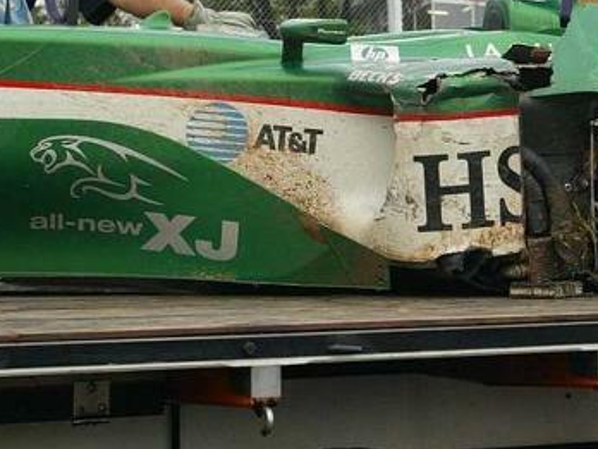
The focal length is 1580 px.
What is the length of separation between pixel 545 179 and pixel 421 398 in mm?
805

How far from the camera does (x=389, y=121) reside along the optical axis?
3884 mm

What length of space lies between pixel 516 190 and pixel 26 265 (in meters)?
1.17

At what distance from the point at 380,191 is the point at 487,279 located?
1.17 ft

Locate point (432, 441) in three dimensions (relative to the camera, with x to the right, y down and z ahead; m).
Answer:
(0.28, 0.46, 3.36)

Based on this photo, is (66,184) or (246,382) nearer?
(246,382)

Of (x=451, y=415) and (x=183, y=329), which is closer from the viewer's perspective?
(x=183, y=329)

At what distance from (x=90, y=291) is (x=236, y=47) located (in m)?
0.70

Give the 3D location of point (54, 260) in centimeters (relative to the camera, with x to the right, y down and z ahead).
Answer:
(-57, 8, 379)

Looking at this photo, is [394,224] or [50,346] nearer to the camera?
[50,346]

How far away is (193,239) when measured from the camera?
149 inches

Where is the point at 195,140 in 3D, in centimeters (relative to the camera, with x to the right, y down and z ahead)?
(-25, -20, 378)

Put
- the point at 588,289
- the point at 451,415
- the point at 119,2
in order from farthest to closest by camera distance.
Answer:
the point at 119,2
the point at 588,289
the point at 451,415

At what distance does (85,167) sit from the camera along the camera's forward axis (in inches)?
148

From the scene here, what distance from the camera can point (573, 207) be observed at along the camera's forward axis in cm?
389

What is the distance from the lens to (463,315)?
2962 mm

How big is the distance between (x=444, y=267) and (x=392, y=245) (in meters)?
0.13

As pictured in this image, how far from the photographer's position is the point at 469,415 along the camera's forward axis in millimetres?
3397

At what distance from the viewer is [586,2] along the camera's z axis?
4.74 m

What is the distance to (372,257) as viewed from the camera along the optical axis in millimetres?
3829

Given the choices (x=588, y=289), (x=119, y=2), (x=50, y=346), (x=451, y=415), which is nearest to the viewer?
(x=50, y=346)

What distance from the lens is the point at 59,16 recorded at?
4787mm

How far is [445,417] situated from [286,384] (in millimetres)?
409
